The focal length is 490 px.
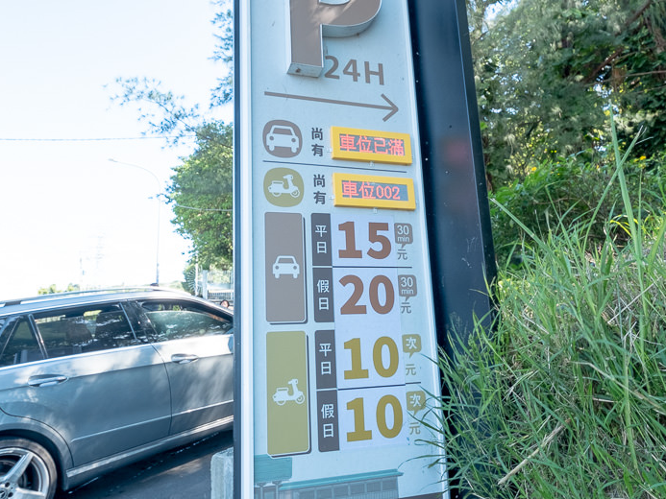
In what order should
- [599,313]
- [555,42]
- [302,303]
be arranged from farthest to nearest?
[555,42] > [302,303] > [599,313]

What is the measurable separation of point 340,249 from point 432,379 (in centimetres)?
68

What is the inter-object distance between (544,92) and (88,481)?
6.59 meters

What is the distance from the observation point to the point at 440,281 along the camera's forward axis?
2182mm

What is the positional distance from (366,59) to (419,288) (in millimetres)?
1145

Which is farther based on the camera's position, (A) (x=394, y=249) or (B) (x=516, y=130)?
(B) (x=516, y=130)

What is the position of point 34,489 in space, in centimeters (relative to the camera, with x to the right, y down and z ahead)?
(-199, 160, 335)

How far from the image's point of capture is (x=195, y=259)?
26.1m

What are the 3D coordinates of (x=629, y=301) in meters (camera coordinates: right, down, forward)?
(0.69, 0.12, 1.11)

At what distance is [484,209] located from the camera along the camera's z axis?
199cm

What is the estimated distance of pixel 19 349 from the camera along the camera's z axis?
3.54 meters

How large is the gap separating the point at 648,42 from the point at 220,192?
7.21 meters

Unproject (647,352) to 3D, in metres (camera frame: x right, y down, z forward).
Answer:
(0.67, 0.22, 1.02)

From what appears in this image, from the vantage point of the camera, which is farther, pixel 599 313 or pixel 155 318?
pixel 155 318

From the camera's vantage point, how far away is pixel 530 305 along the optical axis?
4.23 feet

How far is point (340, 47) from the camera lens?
2320mm

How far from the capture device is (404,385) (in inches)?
80.2

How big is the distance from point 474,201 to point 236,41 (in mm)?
1273

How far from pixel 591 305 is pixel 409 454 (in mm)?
1169

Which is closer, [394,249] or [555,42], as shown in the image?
[394,249]

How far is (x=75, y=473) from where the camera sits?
11.5ft

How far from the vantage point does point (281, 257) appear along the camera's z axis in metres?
2.01

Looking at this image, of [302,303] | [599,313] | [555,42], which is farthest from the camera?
[555,42]
